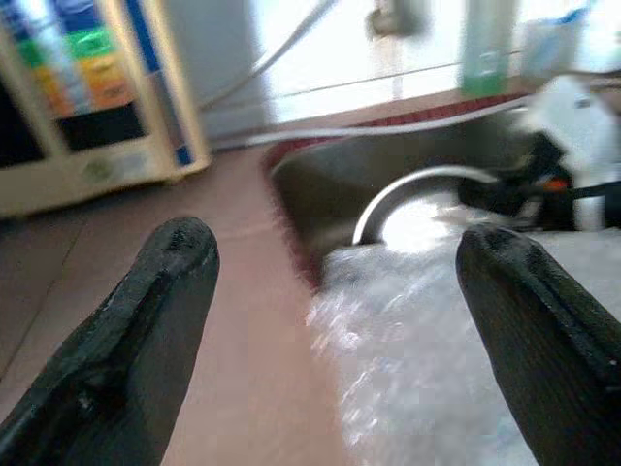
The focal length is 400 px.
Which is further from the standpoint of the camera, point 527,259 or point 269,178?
point 269,178

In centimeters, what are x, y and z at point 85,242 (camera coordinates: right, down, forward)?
(-20.0, 0.9, 34.3)

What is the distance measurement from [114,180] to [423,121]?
377 mm

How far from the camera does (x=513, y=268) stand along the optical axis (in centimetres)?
8.0

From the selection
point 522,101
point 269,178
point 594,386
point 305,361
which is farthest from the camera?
point 522,101

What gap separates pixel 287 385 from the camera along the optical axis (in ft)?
0.656

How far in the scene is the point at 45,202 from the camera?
35.8 centimetres

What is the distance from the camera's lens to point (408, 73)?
57.3 centimetres

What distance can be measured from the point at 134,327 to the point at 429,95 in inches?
23.83

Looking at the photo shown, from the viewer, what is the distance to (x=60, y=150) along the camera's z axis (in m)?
0.341

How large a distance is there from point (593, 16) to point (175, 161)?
59.5 cm

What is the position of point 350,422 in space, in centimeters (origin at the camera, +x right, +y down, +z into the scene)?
(1.5, 7.6, 15.6)

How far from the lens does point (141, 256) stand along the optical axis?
0.079 m

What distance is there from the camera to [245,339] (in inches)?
9.05

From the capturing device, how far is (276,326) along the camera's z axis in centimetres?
23.5

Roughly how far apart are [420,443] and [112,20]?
358 millimetres

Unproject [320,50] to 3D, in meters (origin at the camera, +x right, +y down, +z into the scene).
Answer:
(0.010, -0.242, 0.525)

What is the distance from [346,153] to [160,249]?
1.467 ft

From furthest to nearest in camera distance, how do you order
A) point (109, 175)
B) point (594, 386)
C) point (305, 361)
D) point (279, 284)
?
point (109, 175) → point (279, 284) → point (305, 361) → point (594, 386)

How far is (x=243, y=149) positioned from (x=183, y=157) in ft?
0.374

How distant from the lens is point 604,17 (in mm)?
539

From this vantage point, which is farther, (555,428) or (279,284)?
(279,284)

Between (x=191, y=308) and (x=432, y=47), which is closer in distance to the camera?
(x=191, y=308)
